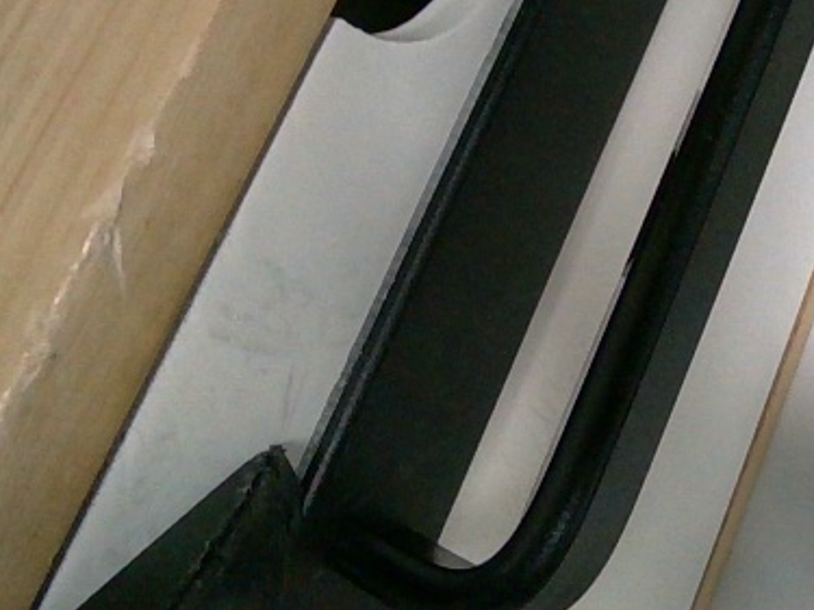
(1) Move the jaws to point at the bar handle seen at (498,582): how far each way?
Solution: Left by 0.5 inches, then down by 0.4 inches.
(2) Should the end effector go left or right so it's aligned with the backplate seen at (476,378)?
Options: left | right
Solution: left
(3) How far is the backplate seen at (476,378) beyond where the jaws currently end, along the gripper axis?
Options: 0.6 inches | 2.8 inches | 1.3 inches
Solution: 0.6 inches
